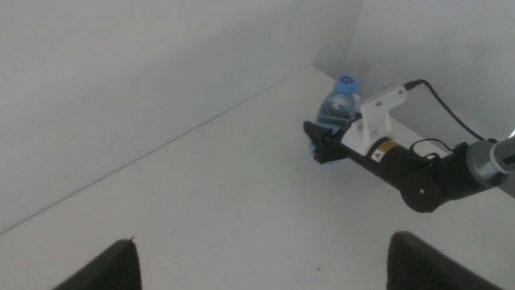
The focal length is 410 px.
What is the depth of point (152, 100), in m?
0.644
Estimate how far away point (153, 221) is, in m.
0.635
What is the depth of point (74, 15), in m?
0.472
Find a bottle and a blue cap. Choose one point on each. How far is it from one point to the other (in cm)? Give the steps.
Bottle: at (336, 115), depth: about 65.8 cm
Blue cap: at (345, 83), depth: about 63.6 cm
Difference in the image plane: about 4.8 cm
Depth difference = 65.8 - 63.6 = 2.2 cm
Total distance = sqrt(difference in the image plane^2 + depth difference^2) = sqrt(4.8^2 + 2.2^2) = 5.3 cm
